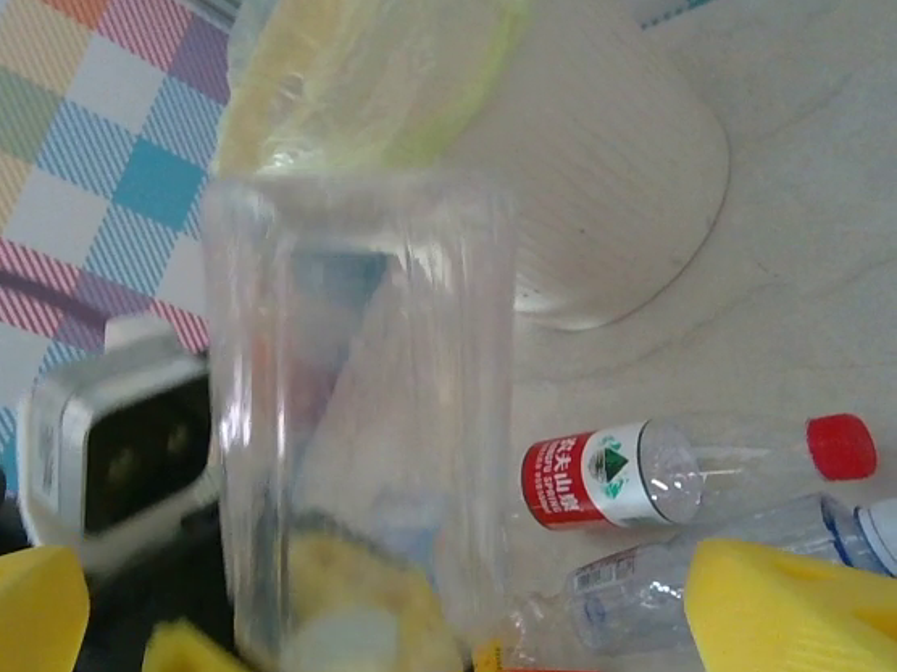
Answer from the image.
For the bin near 389,45, what's the left/right correction for the gripper? Roughly is fine. Answer: 5 millimetres right.
The bin near 389,45 — how far ahead of the fingertips along the approach axis? Roughly is fine. Answer: 258 millimetres.
